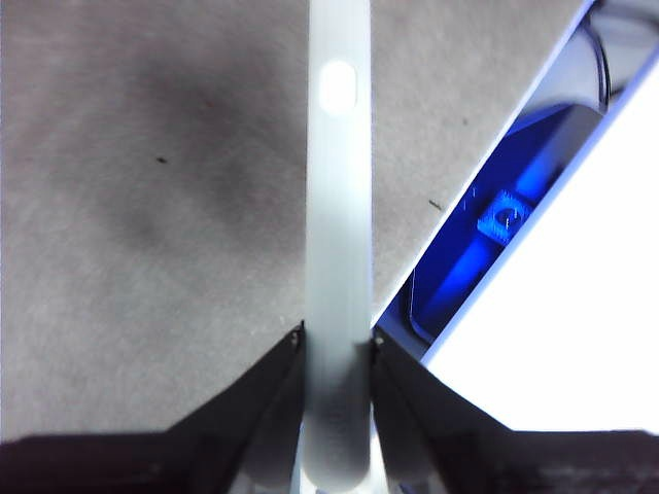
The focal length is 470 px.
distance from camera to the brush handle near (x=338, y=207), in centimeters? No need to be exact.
About 11 centimeters
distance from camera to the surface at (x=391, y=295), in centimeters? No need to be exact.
About 26 centimeters
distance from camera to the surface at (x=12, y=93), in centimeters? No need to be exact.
About 28 centimeters
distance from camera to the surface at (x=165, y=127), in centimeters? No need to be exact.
About 27 centimeters
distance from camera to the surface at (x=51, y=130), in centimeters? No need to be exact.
About 28 centimeters
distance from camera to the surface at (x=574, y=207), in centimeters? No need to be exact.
About 26 centimeters
